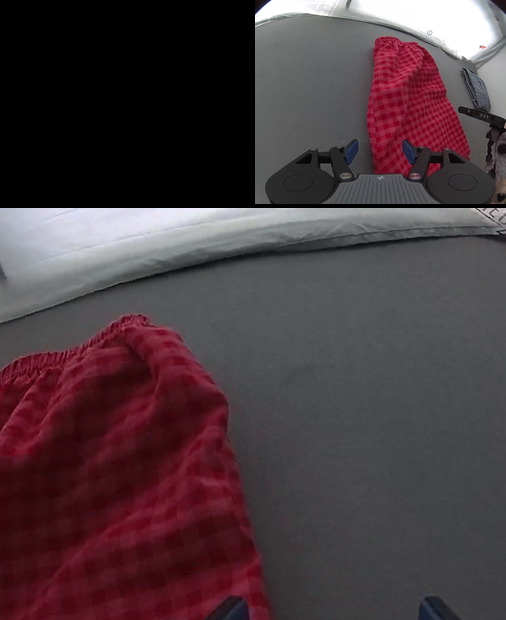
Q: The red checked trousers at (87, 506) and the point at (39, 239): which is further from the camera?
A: point at (39, 239)
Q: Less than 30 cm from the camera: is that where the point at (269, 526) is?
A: Yes.
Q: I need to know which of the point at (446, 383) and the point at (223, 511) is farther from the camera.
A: point at (446, 383)
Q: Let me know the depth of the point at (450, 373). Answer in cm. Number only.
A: 28.4
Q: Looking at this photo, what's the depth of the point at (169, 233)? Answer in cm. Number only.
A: 44.6
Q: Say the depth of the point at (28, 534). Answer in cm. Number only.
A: 23.0
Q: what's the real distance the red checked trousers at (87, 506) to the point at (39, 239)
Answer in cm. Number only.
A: 34.1
